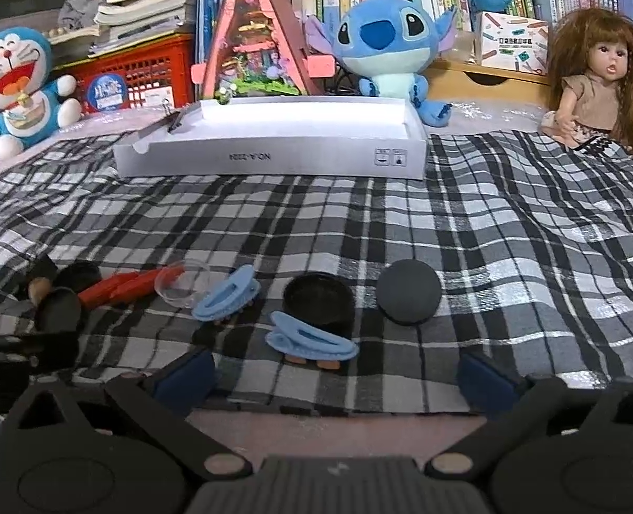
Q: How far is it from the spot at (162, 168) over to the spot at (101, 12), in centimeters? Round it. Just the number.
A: 48
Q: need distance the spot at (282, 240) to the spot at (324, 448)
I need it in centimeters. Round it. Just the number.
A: 14
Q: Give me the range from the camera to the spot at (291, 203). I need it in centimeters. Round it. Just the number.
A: 29
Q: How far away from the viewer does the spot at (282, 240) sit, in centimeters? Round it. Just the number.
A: 24
